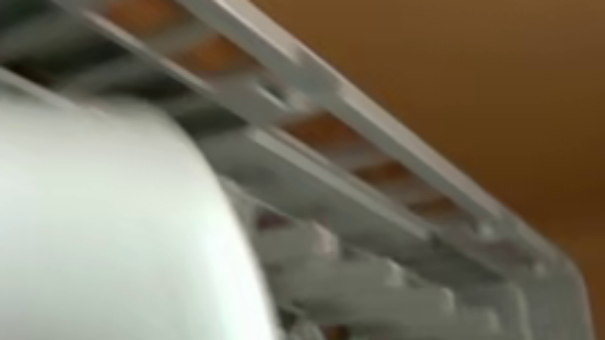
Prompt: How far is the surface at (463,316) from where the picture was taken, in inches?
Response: roughly 17.7 inches

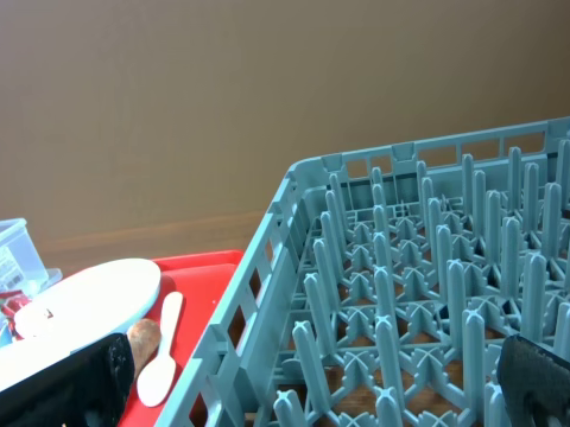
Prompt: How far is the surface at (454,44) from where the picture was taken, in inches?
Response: roughly 19.7 inches

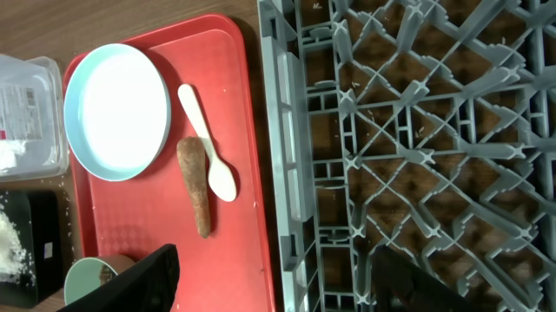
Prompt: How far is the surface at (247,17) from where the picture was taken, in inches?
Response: roughly 13.1 inches

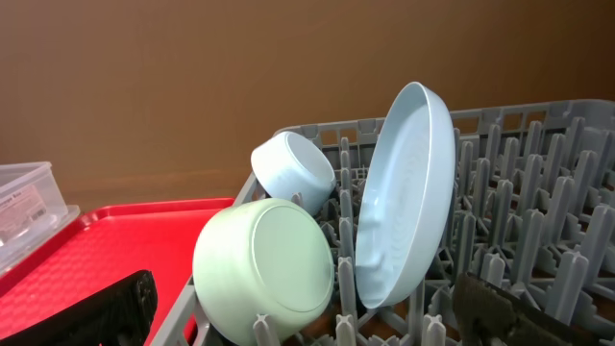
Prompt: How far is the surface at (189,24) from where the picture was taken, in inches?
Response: roughly 21.4 inches

